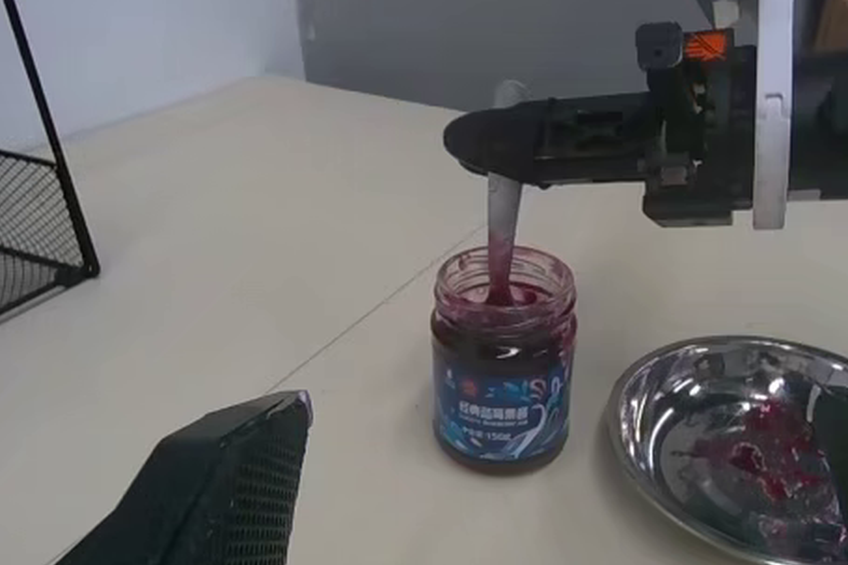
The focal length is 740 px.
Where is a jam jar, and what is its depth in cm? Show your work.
Position in the image: (500, 364)
Endpoints: (435, 358), (571, 358)
Apparent span = 571 - 435 = 136 px
Physical span ≈ 5.3 cm
Distance = focal length · physical span / apparent span = 740 · 5.3 / 136 = 28.8 cm
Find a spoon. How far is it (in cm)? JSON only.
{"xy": [500, 230], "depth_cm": 27.4}
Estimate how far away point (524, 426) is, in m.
0.292
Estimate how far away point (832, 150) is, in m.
0.223
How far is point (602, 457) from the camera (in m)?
0.317
